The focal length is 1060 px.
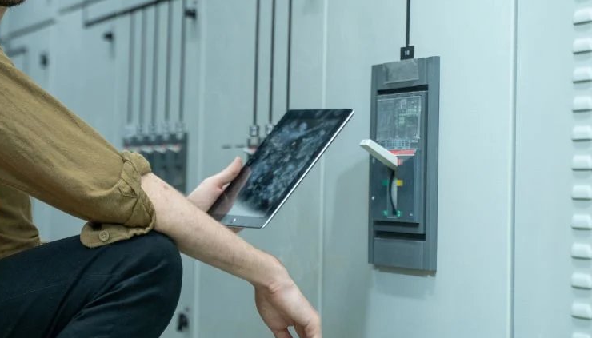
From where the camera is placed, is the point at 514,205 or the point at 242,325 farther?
the point at 242,325

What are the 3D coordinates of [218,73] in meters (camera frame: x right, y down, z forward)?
(-0.20, -0.24, 2.70)

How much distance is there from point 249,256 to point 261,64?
1076 millimetres

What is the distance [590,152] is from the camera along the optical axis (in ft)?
5.29

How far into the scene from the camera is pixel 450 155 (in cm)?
187

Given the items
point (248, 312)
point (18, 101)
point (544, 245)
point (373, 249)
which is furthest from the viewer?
point (248, 312)

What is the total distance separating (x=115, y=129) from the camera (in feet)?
11.0

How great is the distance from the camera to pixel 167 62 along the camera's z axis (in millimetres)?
2984

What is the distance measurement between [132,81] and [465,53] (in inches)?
63.3

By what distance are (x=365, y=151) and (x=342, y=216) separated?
0.15 meters

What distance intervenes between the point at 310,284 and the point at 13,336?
3.11 ft

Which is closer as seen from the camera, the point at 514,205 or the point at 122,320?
the point at 122,320

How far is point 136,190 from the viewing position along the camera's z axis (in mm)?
1415

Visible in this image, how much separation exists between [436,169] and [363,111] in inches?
10.5

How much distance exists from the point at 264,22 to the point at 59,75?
165 cm

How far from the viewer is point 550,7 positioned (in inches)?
66.2

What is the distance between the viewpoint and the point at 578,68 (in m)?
1.63

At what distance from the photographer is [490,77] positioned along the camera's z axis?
5.86 feet

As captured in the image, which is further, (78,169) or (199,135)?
(199,135)

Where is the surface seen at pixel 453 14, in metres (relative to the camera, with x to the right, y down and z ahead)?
(0.28, -0.27, 1.86)

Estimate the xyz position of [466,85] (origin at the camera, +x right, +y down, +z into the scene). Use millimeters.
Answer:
(293, -145, 1836)

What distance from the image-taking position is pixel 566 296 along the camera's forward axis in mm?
1654

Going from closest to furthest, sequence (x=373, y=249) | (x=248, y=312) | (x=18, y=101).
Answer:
(x=18, y=101)
(x=373, y=249)
(x=248, y=312)
